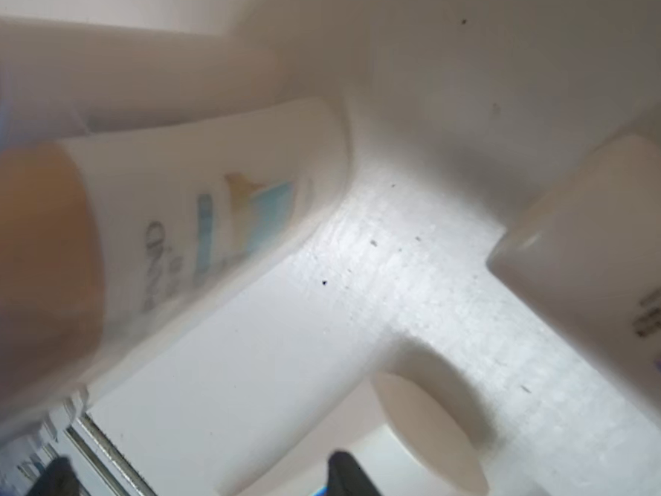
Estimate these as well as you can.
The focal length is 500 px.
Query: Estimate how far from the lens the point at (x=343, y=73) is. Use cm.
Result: Close to 15.0 cm.
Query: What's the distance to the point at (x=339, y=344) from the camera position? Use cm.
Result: Looks like 17.8 cm.
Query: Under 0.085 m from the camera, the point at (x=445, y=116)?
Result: No.
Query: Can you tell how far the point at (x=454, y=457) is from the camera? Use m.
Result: Roughly 0.159 m from the viewpoint.
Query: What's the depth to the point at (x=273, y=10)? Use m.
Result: That's 0.151 m.
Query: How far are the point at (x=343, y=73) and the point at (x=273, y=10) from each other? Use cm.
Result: Roughly 2.9 cm in a straight line.
